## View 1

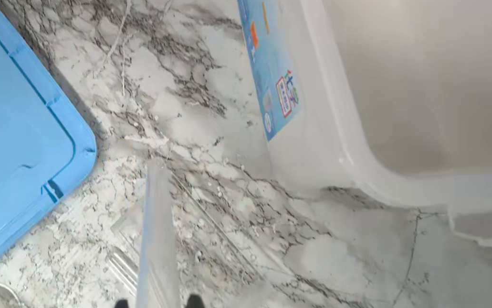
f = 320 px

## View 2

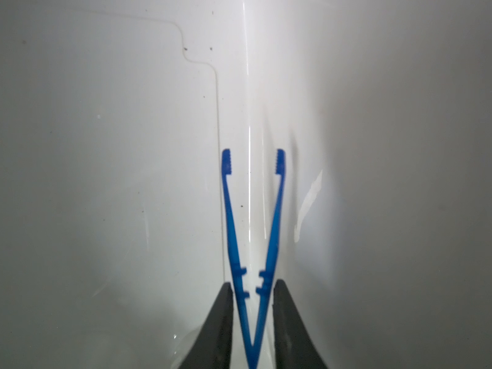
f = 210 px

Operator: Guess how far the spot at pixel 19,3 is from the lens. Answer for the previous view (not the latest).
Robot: 32.0 cm.
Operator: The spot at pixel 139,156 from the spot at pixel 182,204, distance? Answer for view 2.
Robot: 3.9 cm.
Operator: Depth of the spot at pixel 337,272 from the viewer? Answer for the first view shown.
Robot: 35.4 cm.
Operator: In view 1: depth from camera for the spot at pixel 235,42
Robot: 38.0 cm.
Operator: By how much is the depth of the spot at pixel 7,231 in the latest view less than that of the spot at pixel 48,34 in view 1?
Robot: 20.5 cm.
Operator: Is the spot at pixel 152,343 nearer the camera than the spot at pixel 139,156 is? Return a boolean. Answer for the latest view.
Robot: False
